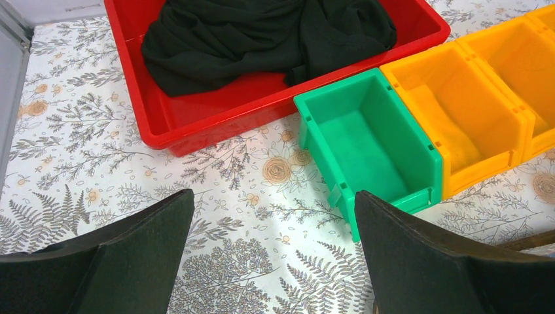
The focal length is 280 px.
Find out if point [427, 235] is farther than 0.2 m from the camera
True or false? false
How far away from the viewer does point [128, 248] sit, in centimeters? 8.5 cm, roughly.
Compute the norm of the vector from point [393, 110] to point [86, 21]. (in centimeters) I'd say 55.5 cm.
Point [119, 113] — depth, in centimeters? Maybe 42.9 cm.
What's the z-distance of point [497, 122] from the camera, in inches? Approximately 13.9 in.
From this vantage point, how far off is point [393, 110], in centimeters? 34.4 cm, roughly.
